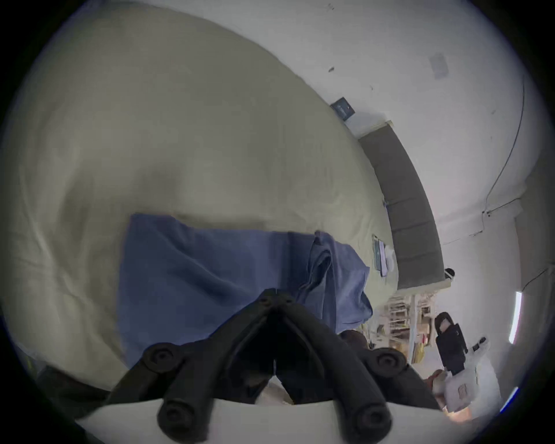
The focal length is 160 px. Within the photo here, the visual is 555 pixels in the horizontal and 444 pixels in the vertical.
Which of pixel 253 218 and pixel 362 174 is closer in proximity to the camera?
pixel 253 218

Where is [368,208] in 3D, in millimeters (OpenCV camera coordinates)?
(371, -57, 607)

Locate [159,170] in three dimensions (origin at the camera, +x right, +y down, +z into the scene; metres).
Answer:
(-0.117, -0.052, 0.129)

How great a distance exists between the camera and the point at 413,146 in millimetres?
1159

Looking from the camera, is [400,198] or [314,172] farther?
[400,198]

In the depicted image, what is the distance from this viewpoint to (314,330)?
62 millimetres

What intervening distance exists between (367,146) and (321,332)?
50.92 inches

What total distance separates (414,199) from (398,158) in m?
0.304

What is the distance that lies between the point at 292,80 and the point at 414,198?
34.71 inches

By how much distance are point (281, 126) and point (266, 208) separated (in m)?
0.211

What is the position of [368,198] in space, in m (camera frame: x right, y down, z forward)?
(0.400, -0.106, 0.651)

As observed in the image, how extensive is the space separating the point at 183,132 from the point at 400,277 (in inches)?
39.80

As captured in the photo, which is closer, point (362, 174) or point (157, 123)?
point (157, 123)

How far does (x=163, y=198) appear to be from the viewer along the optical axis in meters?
0.128

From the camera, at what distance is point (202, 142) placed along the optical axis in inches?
6.77

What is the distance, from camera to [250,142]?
23.2 cm

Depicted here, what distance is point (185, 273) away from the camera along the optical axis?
0.123 m

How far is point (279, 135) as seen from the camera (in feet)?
0.976

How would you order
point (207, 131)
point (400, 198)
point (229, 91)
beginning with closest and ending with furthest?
point (207, 131), point (229, 91), point (400, 198)

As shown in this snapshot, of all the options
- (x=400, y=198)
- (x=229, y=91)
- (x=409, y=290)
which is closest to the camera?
(x=229, y=91)

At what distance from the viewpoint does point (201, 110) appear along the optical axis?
7.11 inches

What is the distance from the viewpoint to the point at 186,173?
0.150m

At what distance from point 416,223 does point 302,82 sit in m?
0.970
